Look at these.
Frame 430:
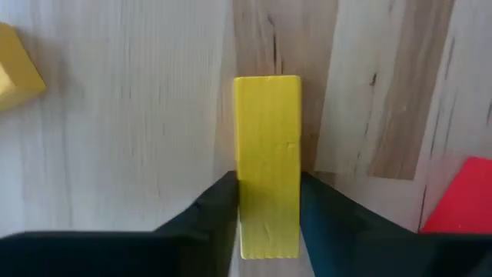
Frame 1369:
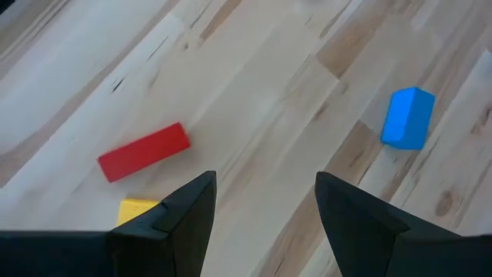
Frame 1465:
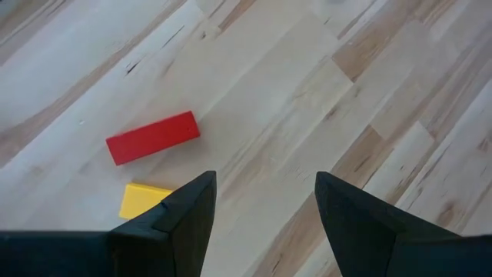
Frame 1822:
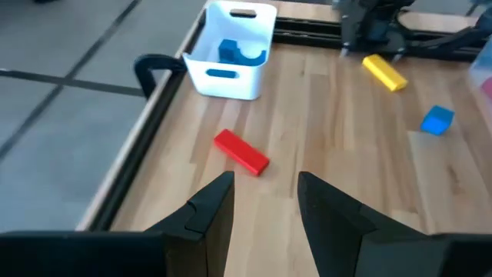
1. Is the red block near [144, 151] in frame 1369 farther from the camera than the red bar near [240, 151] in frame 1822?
no
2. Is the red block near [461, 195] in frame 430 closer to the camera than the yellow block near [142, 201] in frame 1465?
yes
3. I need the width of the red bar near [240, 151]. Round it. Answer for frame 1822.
3cm
